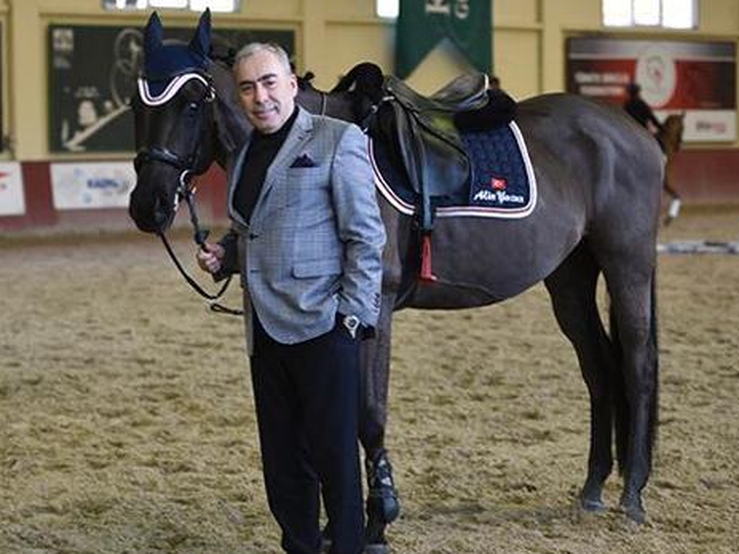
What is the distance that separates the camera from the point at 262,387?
443 cm

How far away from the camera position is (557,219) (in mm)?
5598

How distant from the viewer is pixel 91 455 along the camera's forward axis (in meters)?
6.85

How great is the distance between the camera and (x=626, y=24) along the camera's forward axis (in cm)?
2436

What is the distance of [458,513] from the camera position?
5.79 m

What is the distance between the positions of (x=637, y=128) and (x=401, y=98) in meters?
1.15

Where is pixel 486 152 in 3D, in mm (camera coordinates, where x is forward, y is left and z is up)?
(5490, -377, 403)

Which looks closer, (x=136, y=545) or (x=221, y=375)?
(x=136, y=545)

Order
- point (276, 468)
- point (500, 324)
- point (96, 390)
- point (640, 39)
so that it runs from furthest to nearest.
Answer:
point (640, 39) → point (500, 324) → point (96, 390) → point (276, 468)

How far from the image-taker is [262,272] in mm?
4286

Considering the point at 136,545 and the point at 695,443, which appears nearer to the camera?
the point at 136,545

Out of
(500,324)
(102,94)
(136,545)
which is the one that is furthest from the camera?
(102,94)

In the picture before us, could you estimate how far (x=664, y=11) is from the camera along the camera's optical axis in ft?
80.8

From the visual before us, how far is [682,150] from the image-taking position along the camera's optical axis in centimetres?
2392

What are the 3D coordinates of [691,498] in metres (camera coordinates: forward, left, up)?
(5.96, -1.13, -0.78)

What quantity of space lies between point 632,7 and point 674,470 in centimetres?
1870

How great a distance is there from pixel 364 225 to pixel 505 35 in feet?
63.3

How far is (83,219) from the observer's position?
19747mm

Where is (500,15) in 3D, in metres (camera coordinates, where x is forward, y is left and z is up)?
(23.05, -1.78, 3.55)

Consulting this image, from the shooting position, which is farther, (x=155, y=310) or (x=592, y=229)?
(x=155, y=310)

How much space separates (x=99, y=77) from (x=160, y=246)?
142 inches

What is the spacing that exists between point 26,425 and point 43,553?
94.7 inches

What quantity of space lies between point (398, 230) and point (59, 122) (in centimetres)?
1543
